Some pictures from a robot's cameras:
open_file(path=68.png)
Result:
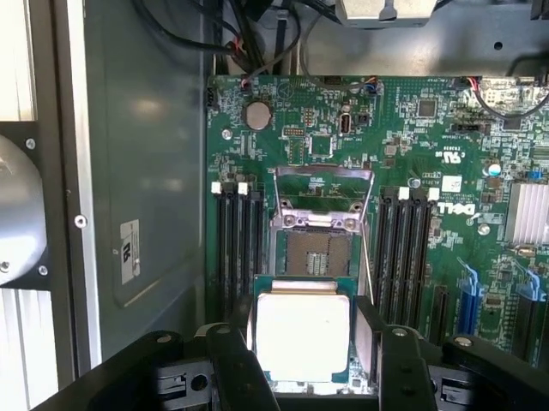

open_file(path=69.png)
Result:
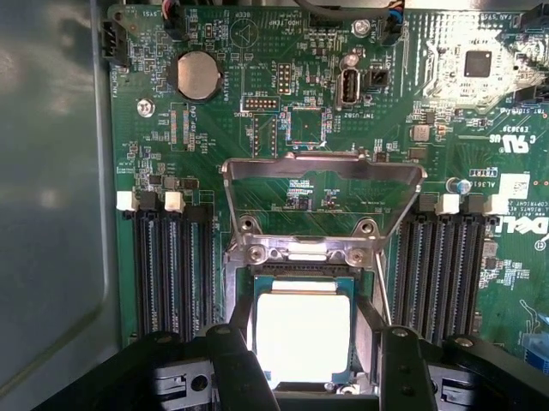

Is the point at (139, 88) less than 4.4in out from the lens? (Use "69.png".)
No
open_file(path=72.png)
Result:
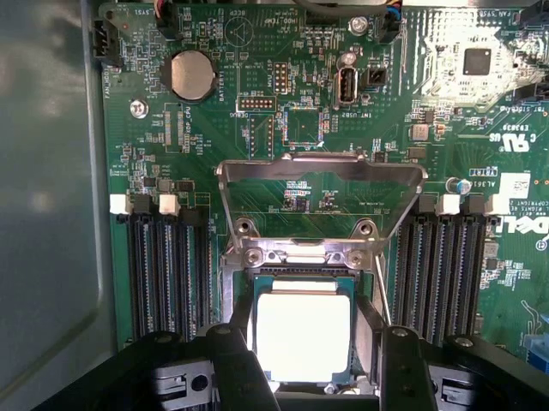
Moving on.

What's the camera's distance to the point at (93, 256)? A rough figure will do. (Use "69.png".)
6in
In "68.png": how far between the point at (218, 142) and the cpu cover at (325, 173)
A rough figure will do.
3in
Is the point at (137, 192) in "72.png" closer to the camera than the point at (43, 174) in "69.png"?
No
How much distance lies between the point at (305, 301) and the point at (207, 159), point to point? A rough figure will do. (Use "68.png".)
6in
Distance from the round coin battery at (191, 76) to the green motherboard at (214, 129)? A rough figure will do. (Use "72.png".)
1in
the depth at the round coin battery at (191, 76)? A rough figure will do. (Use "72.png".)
6in
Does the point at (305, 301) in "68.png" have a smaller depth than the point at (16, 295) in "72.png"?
No
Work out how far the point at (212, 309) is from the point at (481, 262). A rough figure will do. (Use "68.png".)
8in
